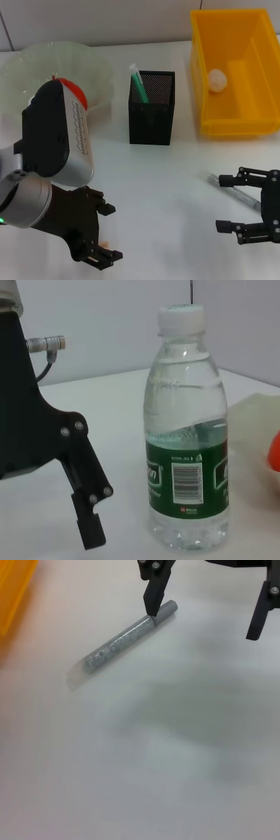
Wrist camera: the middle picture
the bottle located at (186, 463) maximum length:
177 mm
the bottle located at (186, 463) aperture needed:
58 mm
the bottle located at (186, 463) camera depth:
396 mm
